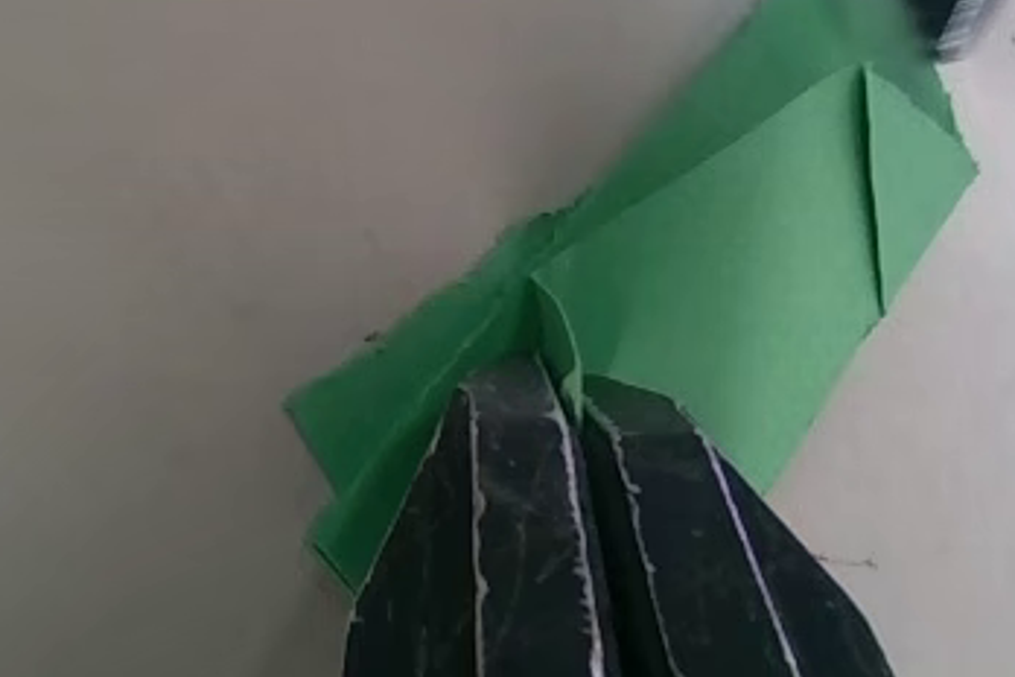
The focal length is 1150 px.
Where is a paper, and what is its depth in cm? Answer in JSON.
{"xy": [718, 278], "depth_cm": 13.4}
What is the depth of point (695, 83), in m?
0.160
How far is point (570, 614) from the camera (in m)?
0.063
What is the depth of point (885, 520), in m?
0.158
